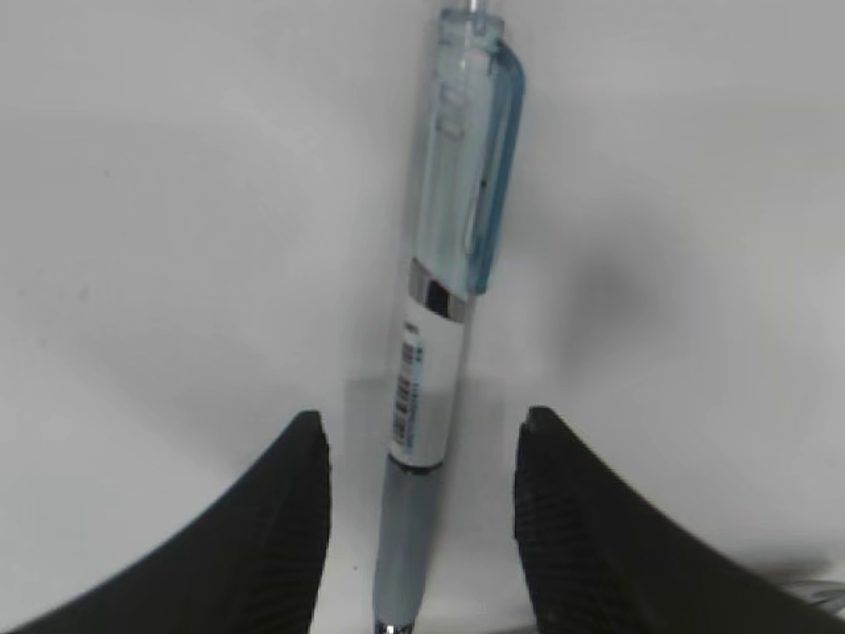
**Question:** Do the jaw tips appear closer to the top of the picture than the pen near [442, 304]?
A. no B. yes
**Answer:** A. no

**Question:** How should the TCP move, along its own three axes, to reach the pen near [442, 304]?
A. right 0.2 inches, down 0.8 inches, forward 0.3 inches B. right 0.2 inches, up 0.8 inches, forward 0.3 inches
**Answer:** B. right 0.2 inches, up 0.8 inches, forward 0.3 inches

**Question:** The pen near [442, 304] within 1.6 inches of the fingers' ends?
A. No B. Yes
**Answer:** B. Yes

